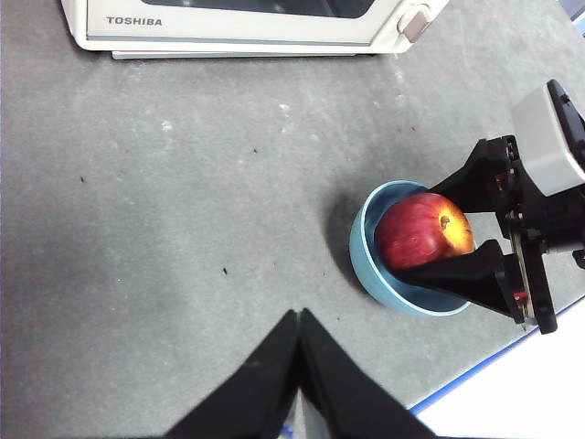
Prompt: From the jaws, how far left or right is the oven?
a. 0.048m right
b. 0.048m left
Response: b.

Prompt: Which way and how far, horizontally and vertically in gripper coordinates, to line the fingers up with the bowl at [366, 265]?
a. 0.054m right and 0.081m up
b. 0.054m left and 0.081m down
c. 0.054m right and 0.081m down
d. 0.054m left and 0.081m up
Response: c.

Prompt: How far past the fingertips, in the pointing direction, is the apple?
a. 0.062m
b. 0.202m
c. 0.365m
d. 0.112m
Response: b.

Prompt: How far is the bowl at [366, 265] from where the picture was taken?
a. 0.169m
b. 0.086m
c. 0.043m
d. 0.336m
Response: d.

